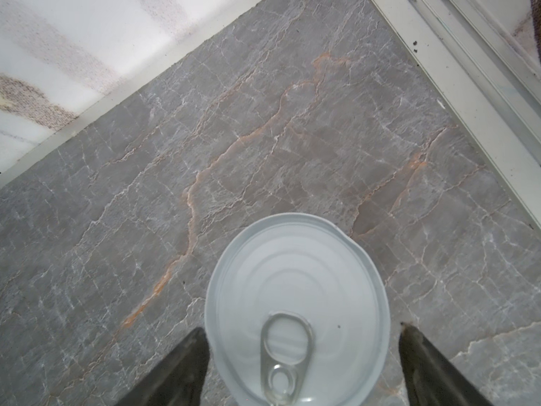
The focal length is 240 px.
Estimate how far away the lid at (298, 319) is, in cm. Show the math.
Real span ≈ 7.7 cm
Opposite edges: (204, 319), (389, 319)
Span in the image = 389 - 204 = 185 px
Distance = focal length · real span / span in the image = 240 · 7.7 / 185 = 10.0 cm
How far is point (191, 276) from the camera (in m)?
0.176
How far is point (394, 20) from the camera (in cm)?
18.3
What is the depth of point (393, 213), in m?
0.151
